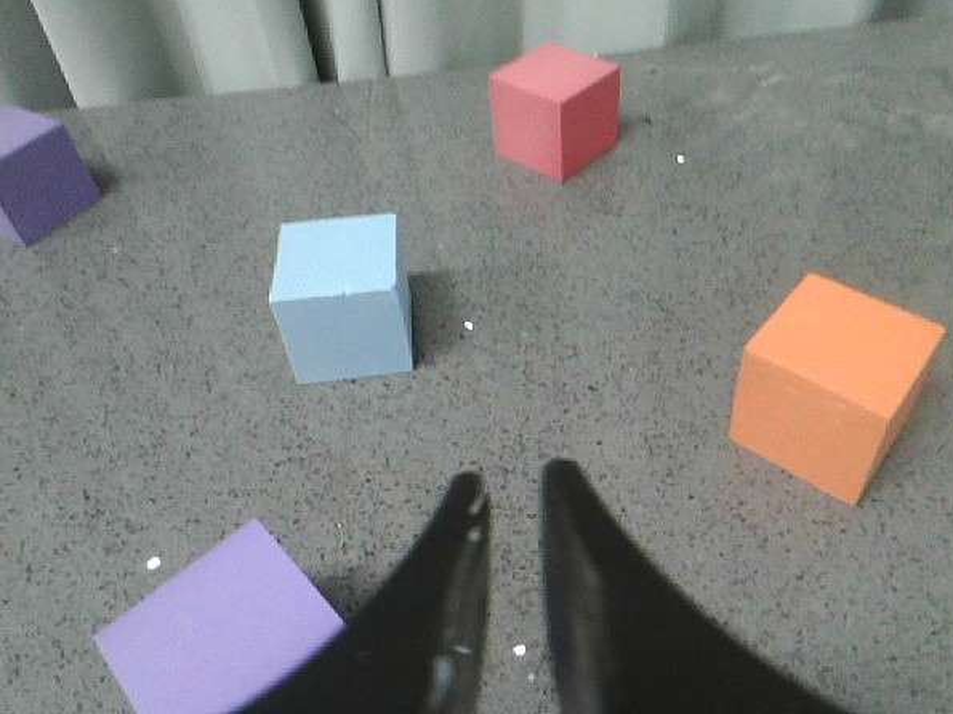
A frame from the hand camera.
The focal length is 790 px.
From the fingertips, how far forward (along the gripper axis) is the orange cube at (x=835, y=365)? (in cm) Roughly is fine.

19 centimetres.

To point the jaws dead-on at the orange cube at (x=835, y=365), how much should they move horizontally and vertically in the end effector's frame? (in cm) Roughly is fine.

13 centimetres right / 6 centimetres down.

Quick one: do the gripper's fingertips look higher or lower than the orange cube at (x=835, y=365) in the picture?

Lower.

